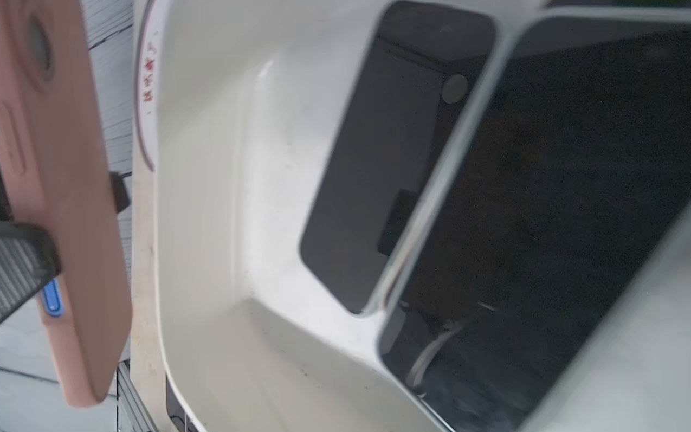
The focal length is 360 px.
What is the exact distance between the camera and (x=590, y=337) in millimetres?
133

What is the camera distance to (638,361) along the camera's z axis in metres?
0.141

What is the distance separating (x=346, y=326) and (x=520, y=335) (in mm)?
111

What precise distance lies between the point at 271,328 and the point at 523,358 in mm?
185

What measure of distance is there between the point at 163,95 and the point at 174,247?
10.7 centimetres

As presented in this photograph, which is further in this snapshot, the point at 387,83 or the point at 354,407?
the point at 354,407

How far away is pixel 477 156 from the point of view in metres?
0.157

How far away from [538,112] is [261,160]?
0.198m

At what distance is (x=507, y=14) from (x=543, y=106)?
5.5 cm

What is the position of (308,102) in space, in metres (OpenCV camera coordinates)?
(-0.028, -0.071, 0.261)

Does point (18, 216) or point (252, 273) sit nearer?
point (18, 216)

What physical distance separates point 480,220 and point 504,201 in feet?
0.035

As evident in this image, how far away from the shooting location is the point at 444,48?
0.558 feet

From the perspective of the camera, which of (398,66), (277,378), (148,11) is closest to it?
(398,66)

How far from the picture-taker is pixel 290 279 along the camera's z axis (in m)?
0.268

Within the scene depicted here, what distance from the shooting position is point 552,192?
14.1 cm

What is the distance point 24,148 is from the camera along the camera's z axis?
9.1 cm

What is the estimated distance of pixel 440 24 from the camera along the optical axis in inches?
6.79

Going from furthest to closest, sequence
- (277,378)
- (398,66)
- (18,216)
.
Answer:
(277,378)
(398,66)
(18,216)

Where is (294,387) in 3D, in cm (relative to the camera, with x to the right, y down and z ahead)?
(-3.6, 11.2, 24.1)

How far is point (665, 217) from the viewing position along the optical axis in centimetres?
12.4

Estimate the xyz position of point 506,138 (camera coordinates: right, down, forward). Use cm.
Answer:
(5.6, -2.5, 15.1)

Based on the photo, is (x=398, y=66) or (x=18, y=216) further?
(x=398, y=66)
